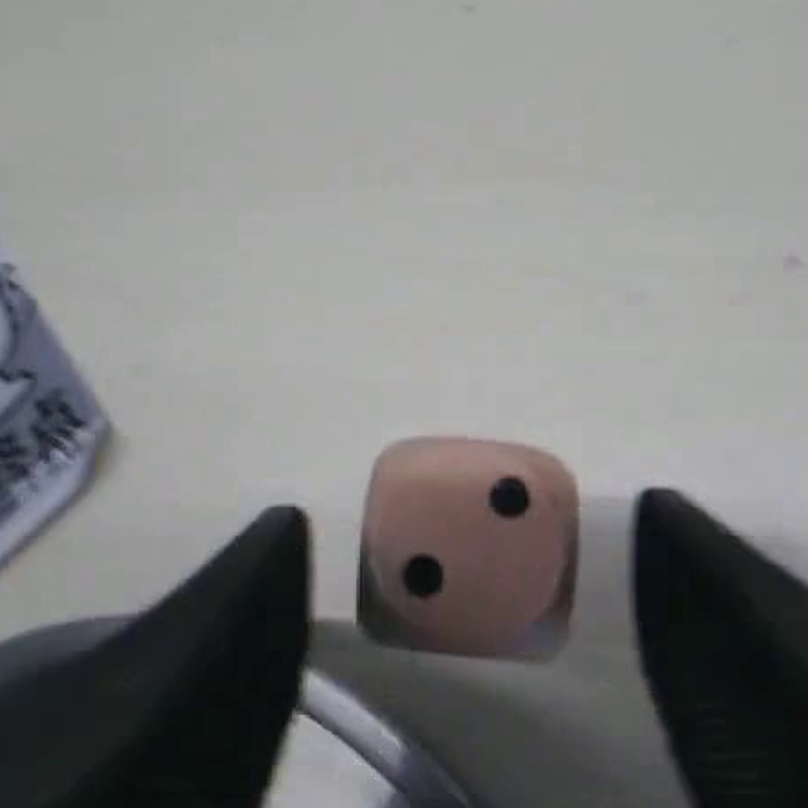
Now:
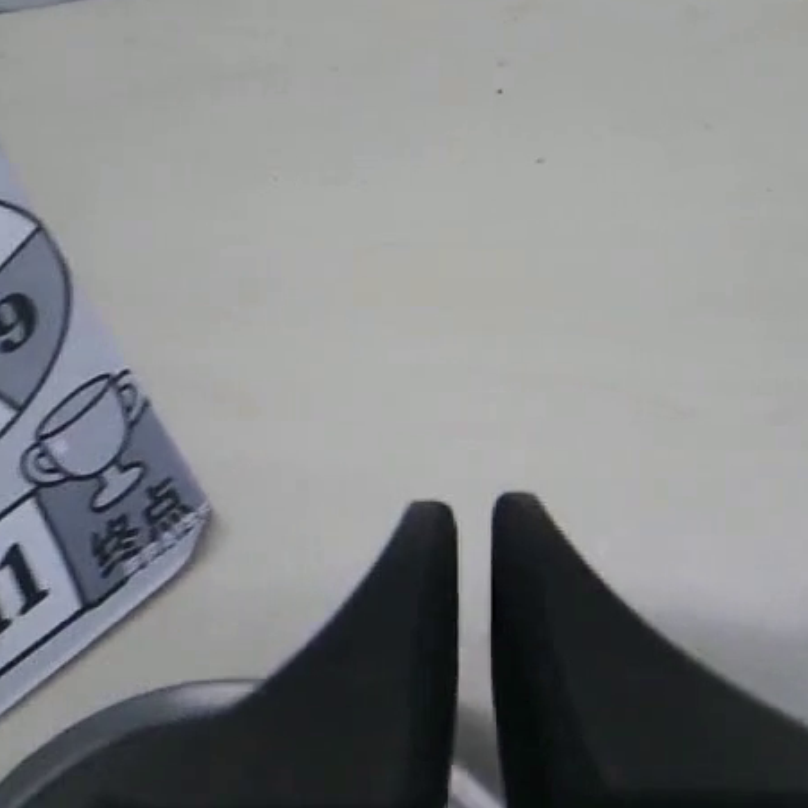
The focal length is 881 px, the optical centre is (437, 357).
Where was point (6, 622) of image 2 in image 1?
out of view
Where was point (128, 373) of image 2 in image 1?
[10, 268]
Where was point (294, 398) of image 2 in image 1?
[200, 293]
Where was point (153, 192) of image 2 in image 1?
[32, 57]
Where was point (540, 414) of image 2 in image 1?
[481, 302]
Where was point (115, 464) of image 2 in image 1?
[0, 375]
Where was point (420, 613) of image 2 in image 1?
on the gripper
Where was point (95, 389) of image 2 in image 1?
out of view
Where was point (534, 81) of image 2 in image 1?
out of view
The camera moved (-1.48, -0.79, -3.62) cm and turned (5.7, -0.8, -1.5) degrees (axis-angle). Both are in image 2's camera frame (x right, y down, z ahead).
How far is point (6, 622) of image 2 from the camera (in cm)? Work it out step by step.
Same point in image 1: out of view, so can't triangulate
Depth ≈ 27.2 cm
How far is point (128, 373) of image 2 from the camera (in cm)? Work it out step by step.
Same point in image 1: (10, 268)
Lens distortion: small
Without the rotation = (10, 268) rotated by (-5.7, 0.8, 1.5) degrees = (29, 345)
Disparity in x = 29 - 128 = -99 px
Pixels from centre = 29 - 437 = -408 px
Depth = (focal length × move right - pixels from centre × move ahead) / disparity = (881 × (-1.48) - (-408) × (-3.62)) / (-99) = (-1303.88 - 1476.96) / (-99) = -2780.84 / (-99) = 28.1 cm
